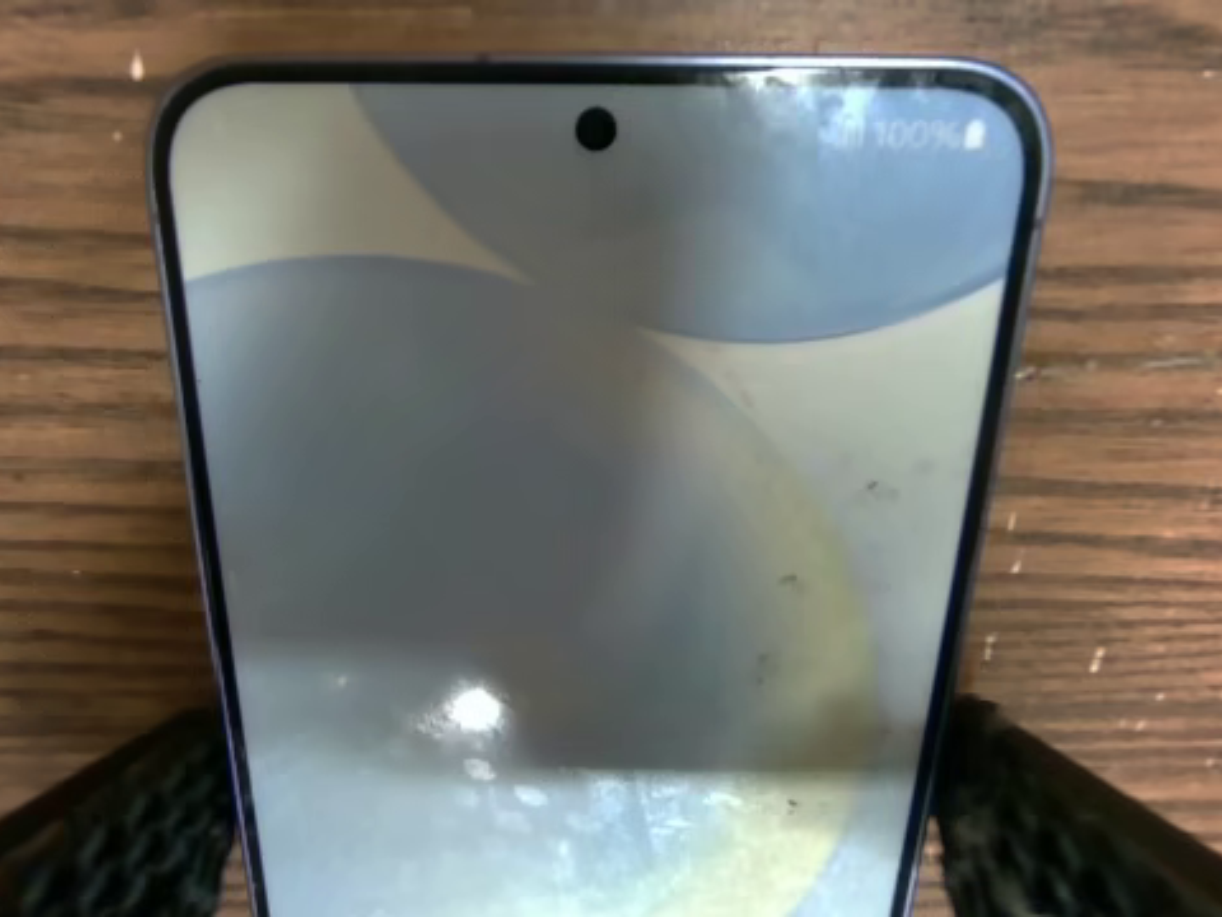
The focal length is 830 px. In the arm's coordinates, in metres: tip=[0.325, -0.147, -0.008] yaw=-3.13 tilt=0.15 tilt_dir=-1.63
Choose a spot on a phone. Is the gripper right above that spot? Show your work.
Phone: at (594, 301)
Spot straight below the gripper: (546, 752)
Error right in the picture ≈ 0.005 m
Error up in the picture ≈ 0.052 m
Picture right, in the arm's axes = (cos(yaw), sin(yaw)) = (cos(-3.13), sin(-3.13)) = (-1.000, -0.012)
Picture up, in the arm's axes = (-sin(yaw), cos(yaw)) = (0.012, -1.000)
Move = error right · picture right + error up · picture up = 0.005 · (-1.000, -0.012) + 0.052 · (0.012, -1.000) = (-0.004, -0.052) m
Target = tip + move = (0.325, -0.147) + (-0.004, -0.052) = (0.321, -0.199) m
Length of the move = √((-0.004)² + (-0.052)²) = 0.052 m
Lined up (within 0.02 m)? 0.052 ≥ 0.02, so no
